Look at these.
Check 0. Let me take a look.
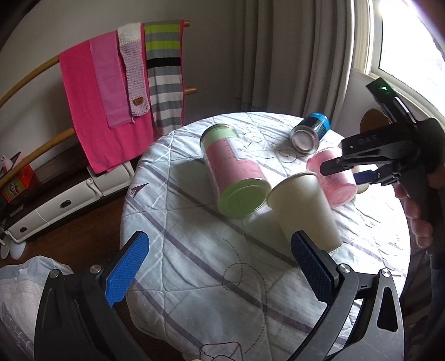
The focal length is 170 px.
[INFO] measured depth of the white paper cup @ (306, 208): 153mm.
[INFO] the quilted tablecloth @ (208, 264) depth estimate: 168mm.
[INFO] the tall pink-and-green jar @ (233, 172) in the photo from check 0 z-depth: 184mm.
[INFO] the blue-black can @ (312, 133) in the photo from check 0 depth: 277mm.
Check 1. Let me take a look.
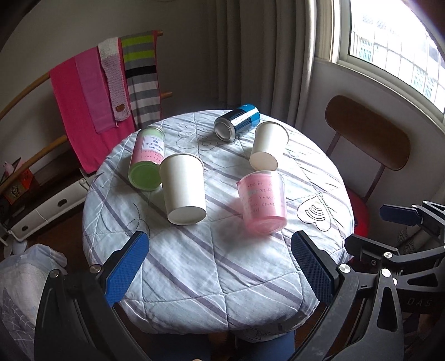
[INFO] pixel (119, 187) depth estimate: 296mm.
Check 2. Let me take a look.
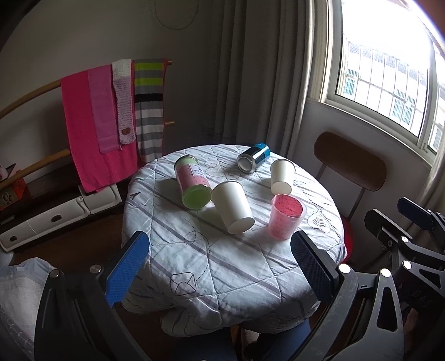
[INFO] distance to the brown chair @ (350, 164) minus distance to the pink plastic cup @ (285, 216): 405mm.
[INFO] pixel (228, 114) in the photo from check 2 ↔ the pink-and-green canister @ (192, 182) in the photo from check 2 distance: 1082mm.
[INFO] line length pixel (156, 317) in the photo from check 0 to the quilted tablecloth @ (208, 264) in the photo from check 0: 85mm.
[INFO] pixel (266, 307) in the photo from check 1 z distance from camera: 157mm.
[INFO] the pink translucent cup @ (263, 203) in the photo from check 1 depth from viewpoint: 199mm.
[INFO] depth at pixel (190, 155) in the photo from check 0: 305mm.
